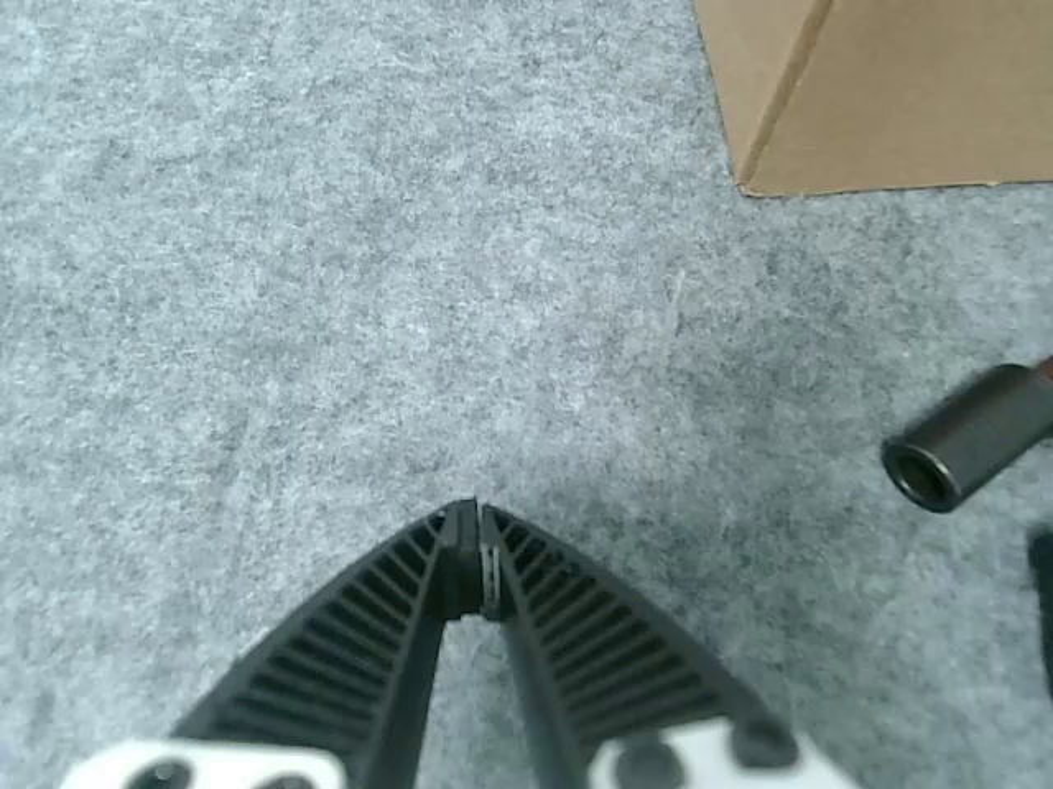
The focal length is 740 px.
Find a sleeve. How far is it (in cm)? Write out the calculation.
Location: (971, 436)
Endpoints: (953, 393), (1006, 467)
Span in the image = sqrt((1006 - 953)**2 + (467 - 393)**2) = 91 px
Real span ~ 1.9 cm
Distance from the camera = focal length * real span / span in the image = 740 * 1.9 / 91 = 15.5 cm
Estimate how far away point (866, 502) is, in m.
0.165
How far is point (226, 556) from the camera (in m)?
0.158
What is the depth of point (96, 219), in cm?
18.6
